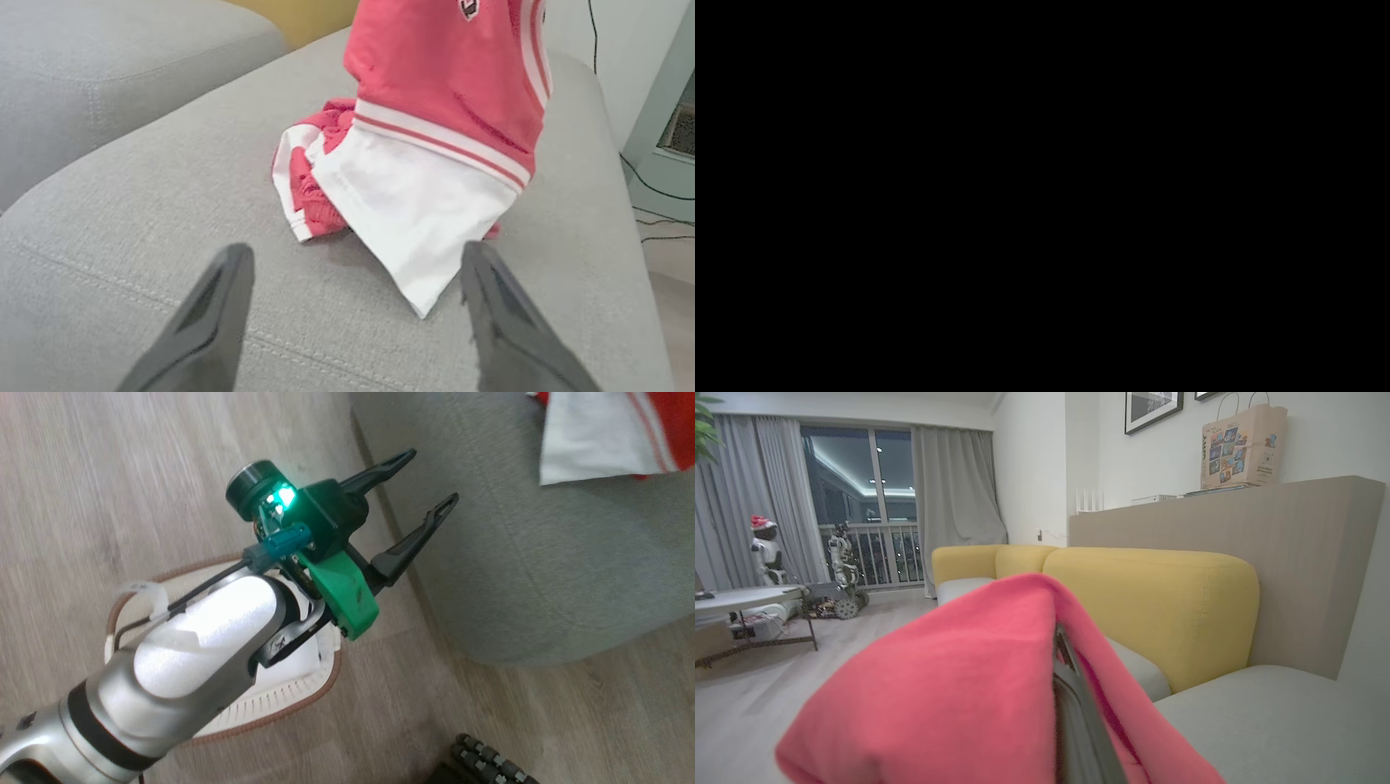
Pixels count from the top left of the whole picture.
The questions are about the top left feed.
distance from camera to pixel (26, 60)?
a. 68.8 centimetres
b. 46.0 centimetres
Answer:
a
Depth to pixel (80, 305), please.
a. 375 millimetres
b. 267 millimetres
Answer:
a
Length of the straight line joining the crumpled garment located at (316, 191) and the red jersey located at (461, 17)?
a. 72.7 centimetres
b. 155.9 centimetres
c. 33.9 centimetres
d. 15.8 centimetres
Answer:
d
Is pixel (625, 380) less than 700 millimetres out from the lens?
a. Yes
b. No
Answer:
a
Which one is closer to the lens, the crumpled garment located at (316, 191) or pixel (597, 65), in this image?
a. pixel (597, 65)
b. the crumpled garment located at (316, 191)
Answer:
b
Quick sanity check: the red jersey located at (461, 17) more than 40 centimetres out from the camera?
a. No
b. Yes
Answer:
a
